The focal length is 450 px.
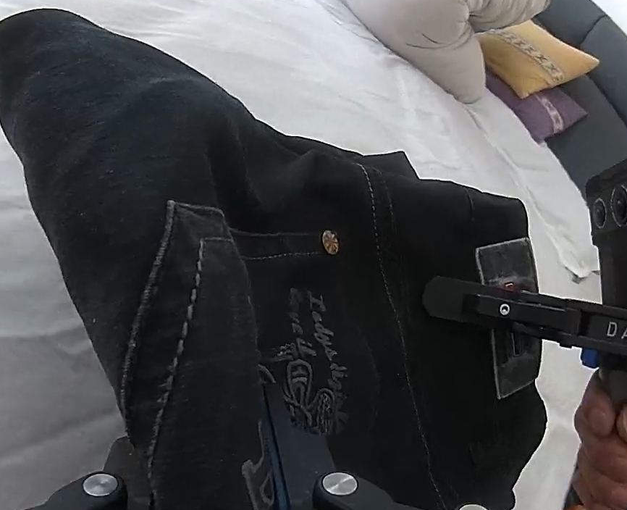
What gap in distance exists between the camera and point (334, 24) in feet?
2.17

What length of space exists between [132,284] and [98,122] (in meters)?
0.04

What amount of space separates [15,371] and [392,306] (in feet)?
0.48

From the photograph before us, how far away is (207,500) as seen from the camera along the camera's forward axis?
7.0 centimetres

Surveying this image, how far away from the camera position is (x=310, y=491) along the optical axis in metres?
0.08

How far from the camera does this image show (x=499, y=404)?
0.692ft

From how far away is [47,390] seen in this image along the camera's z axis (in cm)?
13.1

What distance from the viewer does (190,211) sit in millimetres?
90

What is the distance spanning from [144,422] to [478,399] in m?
0.18

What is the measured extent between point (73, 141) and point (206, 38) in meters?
0.32

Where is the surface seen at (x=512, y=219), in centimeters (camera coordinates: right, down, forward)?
(11.0, -2.1, 23.2)

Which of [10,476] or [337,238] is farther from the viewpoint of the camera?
[337,238]

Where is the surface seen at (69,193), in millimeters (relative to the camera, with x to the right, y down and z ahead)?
(-49, -14, 83)

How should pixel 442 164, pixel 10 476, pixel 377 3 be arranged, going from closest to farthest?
pixel 10 476
pixel 442 164
pixel 377 3

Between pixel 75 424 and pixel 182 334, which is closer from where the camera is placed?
pixel 182 334

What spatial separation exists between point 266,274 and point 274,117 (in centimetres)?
23.2

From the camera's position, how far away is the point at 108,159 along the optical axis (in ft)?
0.28

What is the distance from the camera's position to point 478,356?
20.8cm

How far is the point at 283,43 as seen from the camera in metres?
0.46

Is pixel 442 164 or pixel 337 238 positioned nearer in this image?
pixel 337 238

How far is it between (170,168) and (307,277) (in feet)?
0.23

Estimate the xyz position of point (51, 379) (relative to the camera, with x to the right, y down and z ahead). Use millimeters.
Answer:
(-91, 43, 134)

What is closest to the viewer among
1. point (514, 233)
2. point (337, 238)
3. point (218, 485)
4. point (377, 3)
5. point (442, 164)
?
point (218, 485)
